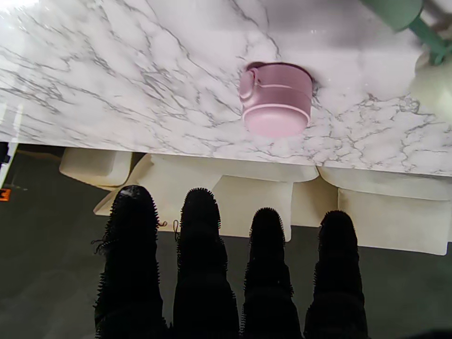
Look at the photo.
I'm curious how wide the pink plastic screw lid is. Use a full sentence.
The pink plastic screw lid is roughly 6.0cm across.
